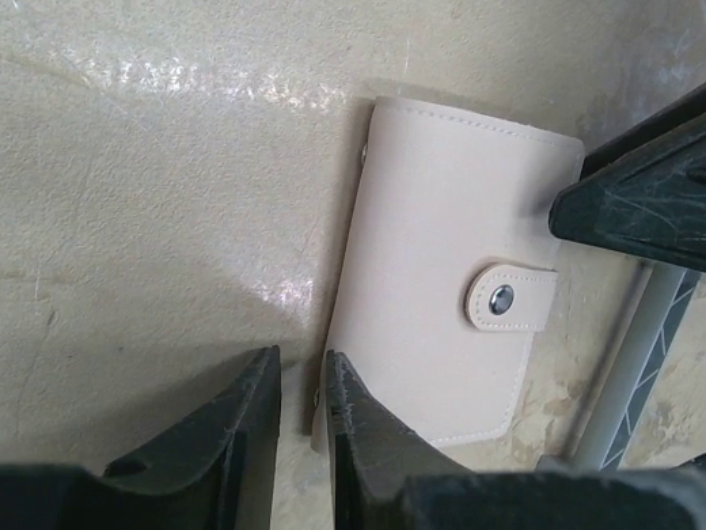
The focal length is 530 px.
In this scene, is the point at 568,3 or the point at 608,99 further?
the point at 608,99

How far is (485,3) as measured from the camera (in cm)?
16.0

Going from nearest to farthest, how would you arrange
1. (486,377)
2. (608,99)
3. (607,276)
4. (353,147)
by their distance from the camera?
(353,147) → (486,377) → (608,99) → (607,276)

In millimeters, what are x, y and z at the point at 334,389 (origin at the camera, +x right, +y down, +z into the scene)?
(-4, 26, 109)

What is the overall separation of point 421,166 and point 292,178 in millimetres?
34

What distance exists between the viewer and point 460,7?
156mm

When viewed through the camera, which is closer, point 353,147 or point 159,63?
point 159,63

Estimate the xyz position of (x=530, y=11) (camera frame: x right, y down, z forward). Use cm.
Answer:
(5.6, -8.0, 17.0)

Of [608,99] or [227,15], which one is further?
[608,99]

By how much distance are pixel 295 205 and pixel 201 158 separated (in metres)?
0.028

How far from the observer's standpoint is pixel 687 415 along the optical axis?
0.306 metres

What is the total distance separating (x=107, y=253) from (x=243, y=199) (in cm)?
3.5

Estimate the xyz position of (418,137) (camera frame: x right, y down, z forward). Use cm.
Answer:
(1.7, -3.3, 14.0)

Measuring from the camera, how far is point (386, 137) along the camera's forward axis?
0.463ft

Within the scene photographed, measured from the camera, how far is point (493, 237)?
0.158 meters

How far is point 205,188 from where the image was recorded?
128 mm

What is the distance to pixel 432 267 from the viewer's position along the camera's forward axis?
0.151 metres

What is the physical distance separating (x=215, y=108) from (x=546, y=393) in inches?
7.03

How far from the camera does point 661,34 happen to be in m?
0.208

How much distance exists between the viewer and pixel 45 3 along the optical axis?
103mm

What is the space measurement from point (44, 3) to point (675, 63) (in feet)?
0.739

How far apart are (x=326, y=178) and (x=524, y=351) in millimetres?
91

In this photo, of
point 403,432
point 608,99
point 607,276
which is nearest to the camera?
point 403,432
